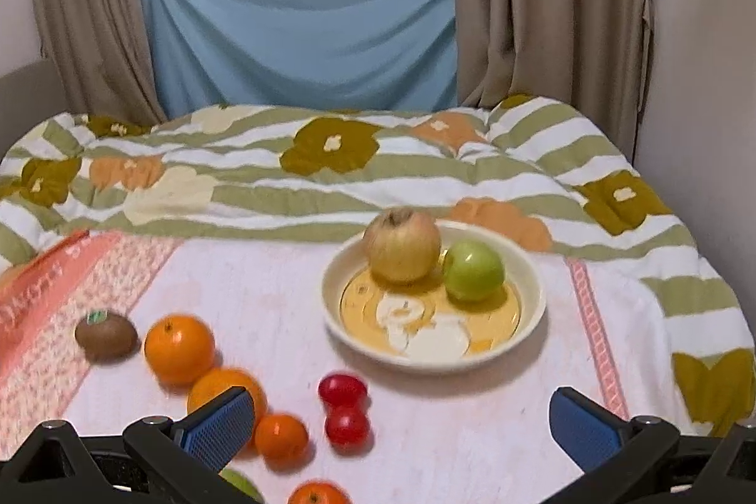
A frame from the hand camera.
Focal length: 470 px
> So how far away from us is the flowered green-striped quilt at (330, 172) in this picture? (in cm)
The depth is 102.3cm.
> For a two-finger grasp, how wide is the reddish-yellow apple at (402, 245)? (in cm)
Close to 6.9cm.
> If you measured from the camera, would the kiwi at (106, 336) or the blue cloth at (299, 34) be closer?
The kiwi is nearer.
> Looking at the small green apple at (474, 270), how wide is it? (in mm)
55mm wide.
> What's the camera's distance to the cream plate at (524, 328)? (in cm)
36.5cm, roughly.
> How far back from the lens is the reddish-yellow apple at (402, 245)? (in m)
About 0.404m.
